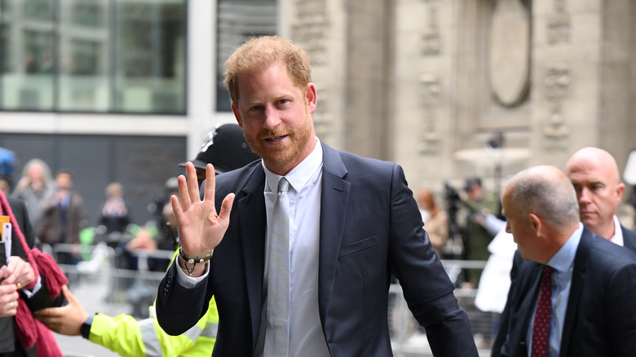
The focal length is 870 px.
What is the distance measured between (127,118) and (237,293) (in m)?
27.1

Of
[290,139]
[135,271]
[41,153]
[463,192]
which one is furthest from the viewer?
[41,153]

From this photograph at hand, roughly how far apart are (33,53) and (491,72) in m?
17.4

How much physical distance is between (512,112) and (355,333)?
15.5 metres

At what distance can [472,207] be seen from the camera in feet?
37.7

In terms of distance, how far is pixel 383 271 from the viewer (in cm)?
277

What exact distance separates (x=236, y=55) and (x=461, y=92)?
15.6 metres

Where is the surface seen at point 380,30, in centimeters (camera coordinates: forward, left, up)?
(1983, -141, 336)

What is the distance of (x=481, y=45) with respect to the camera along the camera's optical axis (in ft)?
58.9

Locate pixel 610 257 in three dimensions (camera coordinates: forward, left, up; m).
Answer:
(3.67, -1.23, -0.33)

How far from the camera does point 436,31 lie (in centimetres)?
1784

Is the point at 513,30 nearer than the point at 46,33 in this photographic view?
Yes

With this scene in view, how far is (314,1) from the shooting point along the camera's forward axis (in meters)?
19.8

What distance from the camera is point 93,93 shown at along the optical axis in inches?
1160

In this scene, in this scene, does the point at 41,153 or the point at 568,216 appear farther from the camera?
the point at 41,153

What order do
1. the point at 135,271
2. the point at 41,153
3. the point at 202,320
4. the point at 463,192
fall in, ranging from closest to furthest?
the point at 202,320
the point at 135,271
the point at 463,192
the point at 41,153

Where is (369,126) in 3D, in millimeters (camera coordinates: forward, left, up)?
(19750, -1169, 1169)

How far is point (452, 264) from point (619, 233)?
5.63m

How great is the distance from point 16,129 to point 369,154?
13.9 meters

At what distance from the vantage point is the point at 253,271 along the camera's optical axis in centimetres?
278

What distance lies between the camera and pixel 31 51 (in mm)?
29203

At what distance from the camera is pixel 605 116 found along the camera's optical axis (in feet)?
51.3
